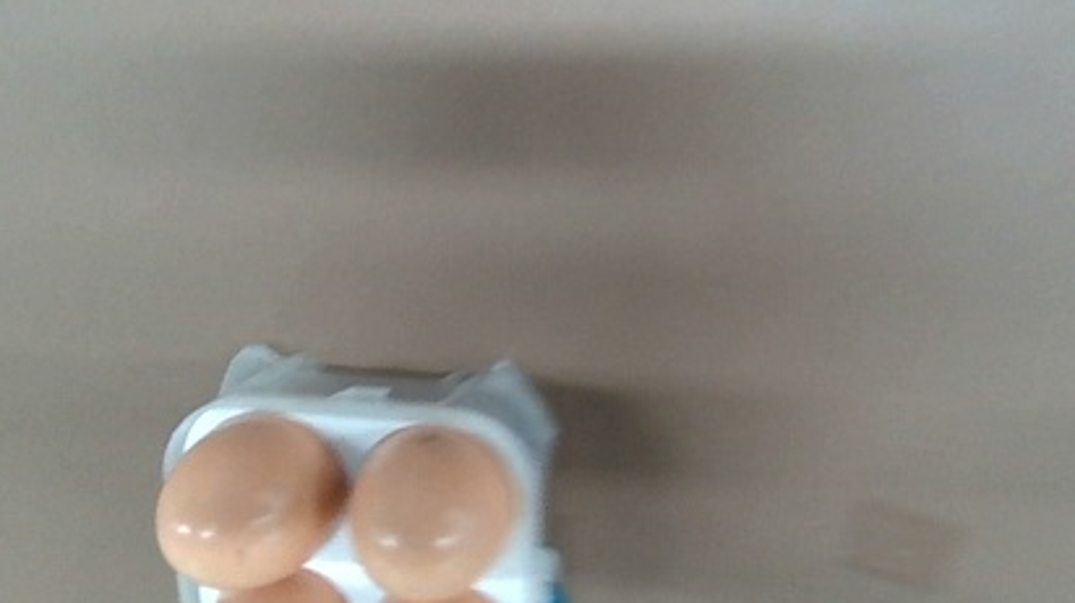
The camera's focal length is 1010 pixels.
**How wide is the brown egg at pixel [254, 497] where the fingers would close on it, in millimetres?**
Approx. 45 millimetres.

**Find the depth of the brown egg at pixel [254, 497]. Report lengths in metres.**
Approx. 0.245 metres.

